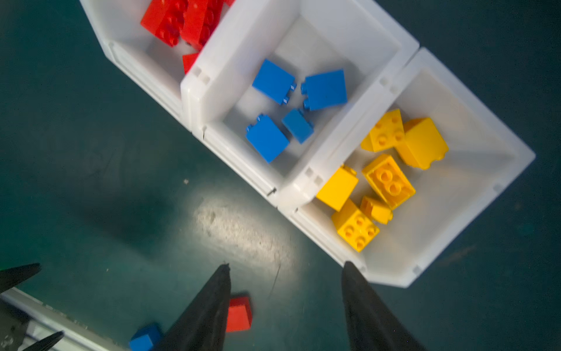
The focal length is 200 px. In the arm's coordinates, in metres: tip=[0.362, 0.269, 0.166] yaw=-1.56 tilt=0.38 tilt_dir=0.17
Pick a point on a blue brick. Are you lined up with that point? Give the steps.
Blue brick: at (273, 82)
Going straight down, the gripper lands at: (287, 212)
Offset right in the picture ~ -0.018 m
Offset up in the picture ~ 0.129 m
Picture right, in the arm's axes = (cos(yaw), sin(yaw)) = (cos(-1.56), sin(-1.56)) = (0.011, -1.000)
Picture up, in the arm's axes = (-sin(yaw), cos(yaw)) = (1.000, 0.011)
Move = offset right * picture right + offset up * picture up = -0.018 * (0.011, -1.000) + 0.129 * (1.000, 0.011) = (0.129, 0.019) m
New position = tip + move = (0.362, 0.269) + (0.129, 0.019) = (0.491, 0.288) m
Length of the move = sqrt(0.129**2 + 0.019**2) = 0.130 m
Lined up (within 0.02 m)? 0.130 >= 0.02, so no
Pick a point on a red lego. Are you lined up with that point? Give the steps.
Red lego: at (238, 323)
Going straight down, the gripper lands at: (287, 212)
Offset right in the picture ~ -0.063 m
Offset up in the picture ~ -0.152 m
Picture right, in the arm's axes = (cos(yaw), sin(yaw)) = (cos(-1.56), sin(-1.56)) = (0.011, -1.000)
Picture up, in the arm's axes = (-sin(yaw), cos(yaw)) = (1.000, 0.011)
Move = offset right * picture right + offset up * picture up = -0.063 * (0.011, -1.000) + (-0.152) * (1.000, 0.011) = (-0.153, 0.061) m
New position = tip + move = (0.362, 0.269) + (-0.153, 0.061) = (0.209, 0.330) m
Length of the move = sqrt((-0.153)**2 + 0.061**2) = 0.165 m
Lined up (within 0.02 m)? 0.165 >= 0.02, so no
